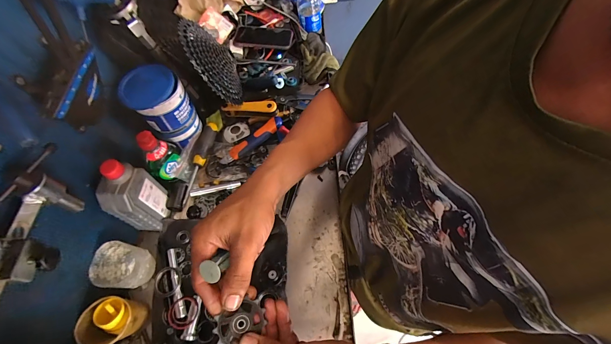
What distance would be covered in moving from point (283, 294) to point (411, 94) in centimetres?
41.1

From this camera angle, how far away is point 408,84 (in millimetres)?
242

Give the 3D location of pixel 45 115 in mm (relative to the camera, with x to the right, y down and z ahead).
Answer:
(-340, -74, 353)

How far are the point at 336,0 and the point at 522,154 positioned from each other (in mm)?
876

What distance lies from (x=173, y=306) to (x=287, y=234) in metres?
0.238

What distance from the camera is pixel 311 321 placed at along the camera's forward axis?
48.0 cm

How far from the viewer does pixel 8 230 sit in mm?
311

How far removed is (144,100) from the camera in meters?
0.486

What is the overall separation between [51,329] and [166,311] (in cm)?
15.5

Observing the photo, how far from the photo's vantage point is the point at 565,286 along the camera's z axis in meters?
0.168

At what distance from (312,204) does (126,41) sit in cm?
46.9

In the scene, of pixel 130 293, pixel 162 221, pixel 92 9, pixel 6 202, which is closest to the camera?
pixel 6 202

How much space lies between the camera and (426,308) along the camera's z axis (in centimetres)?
30.1

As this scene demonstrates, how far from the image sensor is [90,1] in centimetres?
39.5

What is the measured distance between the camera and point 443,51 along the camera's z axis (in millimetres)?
208

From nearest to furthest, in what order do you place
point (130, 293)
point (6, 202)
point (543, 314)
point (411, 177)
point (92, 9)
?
point (543, 314)
point (411, 177)
point (6, 202)
point (92, 9)
point (130, 293)

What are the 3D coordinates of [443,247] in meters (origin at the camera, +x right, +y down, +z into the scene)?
(0.135, 0.074, 0.265)

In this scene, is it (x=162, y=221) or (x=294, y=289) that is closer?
(x=294, y=289)

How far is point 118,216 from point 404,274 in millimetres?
487

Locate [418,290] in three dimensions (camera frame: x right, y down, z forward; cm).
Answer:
(13.3, 14.0, 31.7)

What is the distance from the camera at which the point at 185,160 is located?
590mm

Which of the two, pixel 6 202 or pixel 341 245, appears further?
pixel 341 245

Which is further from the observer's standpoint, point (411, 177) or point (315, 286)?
point (315, 286)
